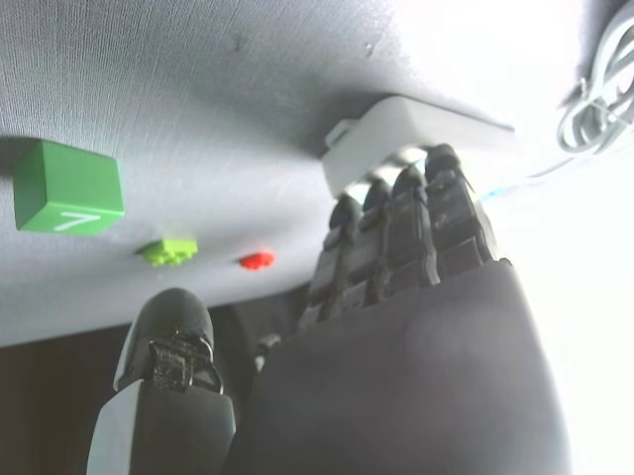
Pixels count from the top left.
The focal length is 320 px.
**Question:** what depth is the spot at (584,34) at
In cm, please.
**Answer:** It's 15.3 cm away.

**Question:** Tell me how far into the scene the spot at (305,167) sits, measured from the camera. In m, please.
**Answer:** Its depth is about 0.208 m.

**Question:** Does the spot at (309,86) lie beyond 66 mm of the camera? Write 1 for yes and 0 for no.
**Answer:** 1

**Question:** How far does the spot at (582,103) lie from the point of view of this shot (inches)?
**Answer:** The camera is 8.3 in from the spot at (582,103).

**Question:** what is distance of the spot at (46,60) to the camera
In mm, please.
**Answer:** It's 92 mm away.

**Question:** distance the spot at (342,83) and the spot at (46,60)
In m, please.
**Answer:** approx 0.103 m

